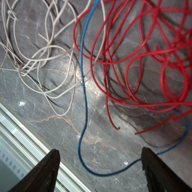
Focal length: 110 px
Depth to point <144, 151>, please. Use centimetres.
9 centimetres

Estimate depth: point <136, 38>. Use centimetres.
9 centimetres

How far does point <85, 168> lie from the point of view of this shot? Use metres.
0.16 metres

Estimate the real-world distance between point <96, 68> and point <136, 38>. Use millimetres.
46 millimetres

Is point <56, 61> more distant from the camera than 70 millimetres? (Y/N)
Y

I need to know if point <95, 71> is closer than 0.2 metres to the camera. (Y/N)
Y

